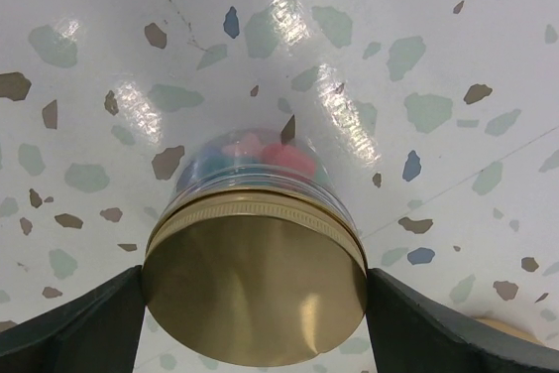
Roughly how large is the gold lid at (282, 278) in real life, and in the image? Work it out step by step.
Physical span ≈ 7.7 cm
Opposite edges: (143, 278), (365, 278)
Apparent span = 365 − 143 = 222 px
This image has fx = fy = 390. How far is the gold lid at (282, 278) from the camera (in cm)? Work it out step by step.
Distance from the camera = focal length × physical span / apparent span = 390 × 7.7 / 222 = 13.5 cm
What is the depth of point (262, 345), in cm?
15.3
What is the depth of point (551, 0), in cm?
16.0
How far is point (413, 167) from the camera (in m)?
0.195
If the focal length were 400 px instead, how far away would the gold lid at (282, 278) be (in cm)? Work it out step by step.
Distance from the camera = focal length × physical span / apparent span = 400 × 7.7 / 222 = 13.9 cm
